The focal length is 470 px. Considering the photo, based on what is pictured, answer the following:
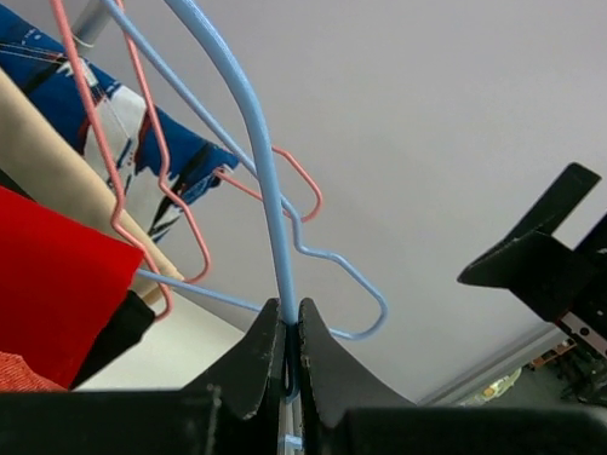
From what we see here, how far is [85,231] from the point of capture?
224 mm

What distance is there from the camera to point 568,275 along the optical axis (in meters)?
0.332

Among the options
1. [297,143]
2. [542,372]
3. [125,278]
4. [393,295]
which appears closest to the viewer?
[125,278]

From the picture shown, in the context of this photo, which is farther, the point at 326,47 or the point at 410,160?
the point at 410,160

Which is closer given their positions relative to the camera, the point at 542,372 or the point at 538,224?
the point at 538,224

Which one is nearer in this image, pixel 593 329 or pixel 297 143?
pixel 593 329

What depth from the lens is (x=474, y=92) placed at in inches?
23.14

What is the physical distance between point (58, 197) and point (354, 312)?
54.4cm

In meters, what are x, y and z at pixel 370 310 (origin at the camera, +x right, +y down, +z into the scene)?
(0.109, 0.136, 0.775)

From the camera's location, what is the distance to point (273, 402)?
75 millimetres

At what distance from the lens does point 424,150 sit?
0.625 metres

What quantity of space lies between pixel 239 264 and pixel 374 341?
0.921 ft

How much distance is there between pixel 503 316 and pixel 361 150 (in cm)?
40.1

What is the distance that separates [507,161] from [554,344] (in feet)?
1.205

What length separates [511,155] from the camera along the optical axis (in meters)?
0.635

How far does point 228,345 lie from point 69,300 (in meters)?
0.516

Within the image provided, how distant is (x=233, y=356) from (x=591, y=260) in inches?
12.62

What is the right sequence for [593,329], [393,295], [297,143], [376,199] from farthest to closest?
[393,295] > [376,199] > [297,143] > [593,329]

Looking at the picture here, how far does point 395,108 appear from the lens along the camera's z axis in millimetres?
594

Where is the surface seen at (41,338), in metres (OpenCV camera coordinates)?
(-0.125, 0.053, 0.218)

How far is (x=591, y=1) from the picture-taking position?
545 mm

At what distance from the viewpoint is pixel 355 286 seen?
0.747 metres

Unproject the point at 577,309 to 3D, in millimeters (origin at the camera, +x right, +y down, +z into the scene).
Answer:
(192, 58, 334)
